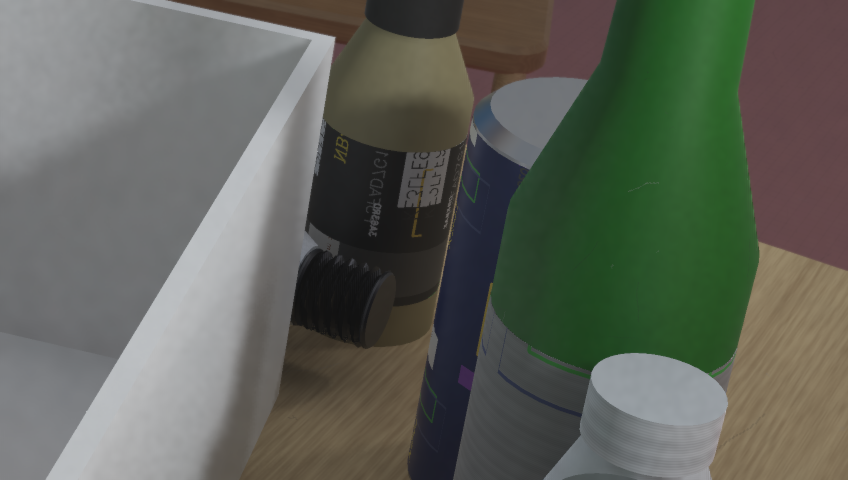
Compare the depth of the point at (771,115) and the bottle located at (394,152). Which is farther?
The point at (771,115).

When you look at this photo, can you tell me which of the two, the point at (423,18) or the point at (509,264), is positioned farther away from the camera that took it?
The point at (423,18).

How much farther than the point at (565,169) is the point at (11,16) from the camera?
About 15.3cm.

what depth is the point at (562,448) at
About 55.9cm.

